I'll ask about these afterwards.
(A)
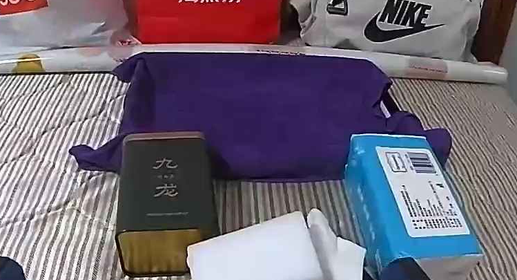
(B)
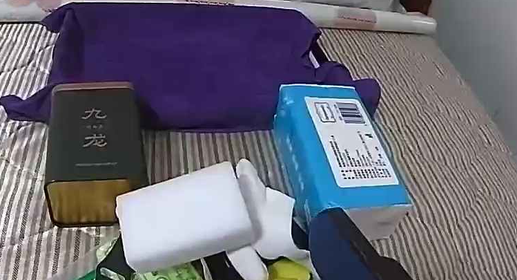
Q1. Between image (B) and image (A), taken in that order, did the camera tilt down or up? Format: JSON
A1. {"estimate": "up"}

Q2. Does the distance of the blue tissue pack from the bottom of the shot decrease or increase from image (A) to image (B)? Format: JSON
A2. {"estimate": "increase"}

